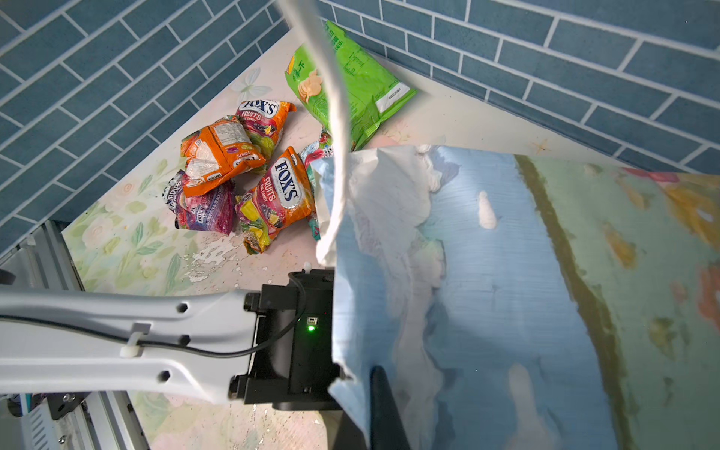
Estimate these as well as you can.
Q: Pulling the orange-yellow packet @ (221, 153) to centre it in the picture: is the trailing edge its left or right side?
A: left
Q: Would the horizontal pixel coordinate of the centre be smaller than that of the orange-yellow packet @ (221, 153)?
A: no
